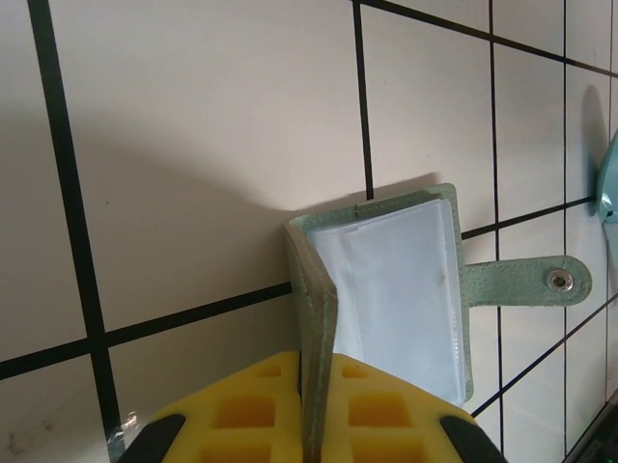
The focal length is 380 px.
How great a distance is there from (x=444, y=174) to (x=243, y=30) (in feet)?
0.365

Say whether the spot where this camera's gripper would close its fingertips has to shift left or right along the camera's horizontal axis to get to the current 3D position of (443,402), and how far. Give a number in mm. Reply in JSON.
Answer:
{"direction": "right", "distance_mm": 23}

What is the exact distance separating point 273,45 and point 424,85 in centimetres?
7.8

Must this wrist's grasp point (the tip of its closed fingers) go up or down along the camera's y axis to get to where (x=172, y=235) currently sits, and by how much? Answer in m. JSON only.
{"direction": "up", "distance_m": 0.034}

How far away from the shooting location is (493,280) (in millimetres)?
174

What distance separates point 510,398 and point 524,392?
0.80 inches

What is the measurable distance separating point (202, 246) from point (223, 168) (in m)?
0.024

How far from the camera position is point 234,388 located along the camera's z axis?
7.3 centimetres

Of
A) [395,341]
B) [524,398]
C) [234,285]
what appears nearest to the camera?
[234,285]

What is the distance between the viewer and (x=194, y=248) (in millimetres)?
107

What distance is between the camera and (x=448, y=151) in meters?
0.180

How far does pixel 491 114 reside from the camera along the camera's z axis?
0.202 m

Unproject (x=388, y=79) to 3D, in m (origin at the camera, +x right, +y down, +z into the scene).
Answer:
(0.033, -0.062, 0.152)

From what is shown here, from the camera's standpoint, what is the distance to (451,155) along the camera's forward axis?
182mm

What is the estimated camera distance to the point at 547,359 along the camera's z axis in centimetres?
26.7

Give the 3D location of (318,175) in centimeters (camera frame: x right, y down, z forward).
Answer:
(0.4, -2.0, 13.3)

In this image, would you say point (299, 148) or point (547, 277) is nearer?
point (299, 148)

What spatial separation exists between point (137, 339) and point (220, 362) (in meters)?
0.026

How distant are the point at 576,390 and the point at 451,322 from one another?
0.227 meters

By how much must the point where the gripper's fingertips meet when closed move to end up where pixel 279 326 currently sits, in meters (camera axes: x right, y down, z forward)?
(-0.011, -0.003, 0.033)

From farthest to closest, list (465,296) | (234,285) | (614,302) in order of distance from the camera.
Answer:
(614,302) → (465,296) → (234,285)

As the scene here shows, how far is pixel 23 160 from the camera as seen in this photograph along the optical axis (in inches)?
3.26

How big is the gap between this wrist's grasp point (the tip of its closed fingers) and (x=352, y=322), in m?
0.042

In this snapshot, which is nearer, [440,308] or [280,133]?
[280,133]

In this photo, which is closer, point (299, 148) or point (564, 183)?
point (299, 148)

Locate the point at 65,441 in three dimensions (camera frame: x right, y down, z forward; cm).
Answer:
(-5.8, 5.0, 9.0)

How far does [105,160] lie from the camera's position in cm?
9.3
